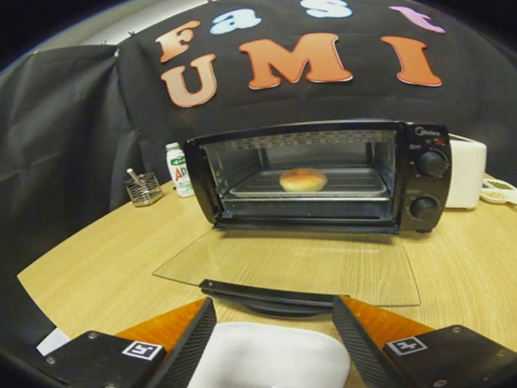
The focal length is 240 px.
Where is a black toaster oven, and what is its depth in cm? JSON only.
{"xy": [347, 205], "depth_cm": 32.2}
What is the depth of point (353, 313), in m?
0.119
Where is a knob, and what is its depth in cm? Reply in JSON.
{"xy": [430, 161], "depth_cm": 21.5}
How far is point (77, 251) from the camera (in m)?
0.481
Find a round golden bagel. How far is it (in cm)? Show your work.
Position in the image: (302, 179)
Edges: (280, 179), (326, 179)
Size in the image = 326 − 280 = 46 px
Physical size ≈ 7.4 cm
Depth = focal length × physical size / size in the image = 240 × 7.4 / 46 = 38.6 cm
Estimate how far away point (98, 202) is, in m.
0.960
